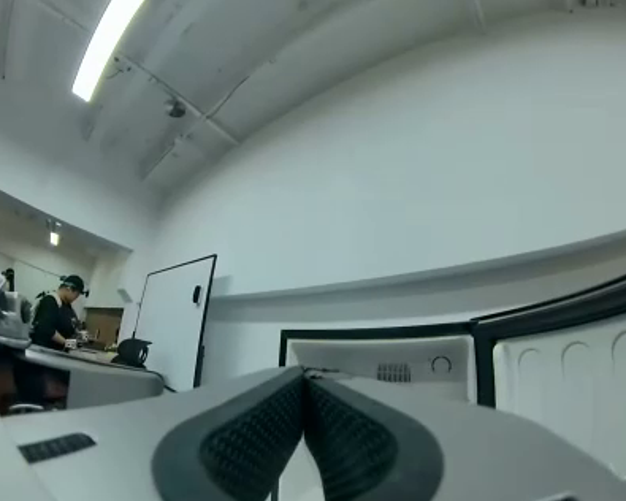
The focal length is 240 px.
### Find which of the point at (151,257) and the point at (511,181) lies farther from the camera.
the point at (151,257)

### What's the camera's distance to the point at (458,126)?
101 cm

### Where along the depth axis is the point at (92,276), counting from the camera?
421 cm

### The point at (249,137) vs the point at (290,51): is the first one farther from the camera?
yes

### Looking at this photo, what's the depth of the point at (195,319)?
135 cm

